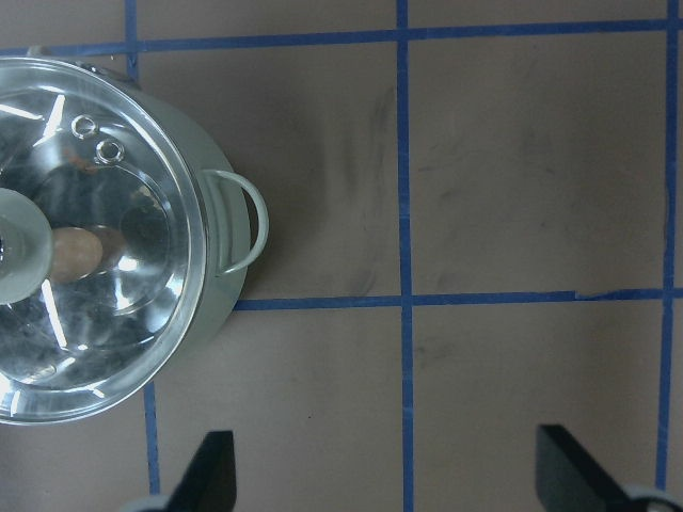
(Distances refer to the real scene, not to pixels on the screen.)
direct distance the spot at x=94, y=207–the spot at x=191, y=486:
0.353 m
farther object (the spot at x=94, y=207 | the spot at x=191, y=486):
the spot at x=94, y=207
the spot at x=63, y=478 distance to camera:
0.474 m
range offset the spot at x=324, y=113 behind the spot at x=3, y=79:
0.108 m
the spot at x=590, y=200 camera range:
0.436 m
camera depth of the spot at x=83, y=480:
0.474 m
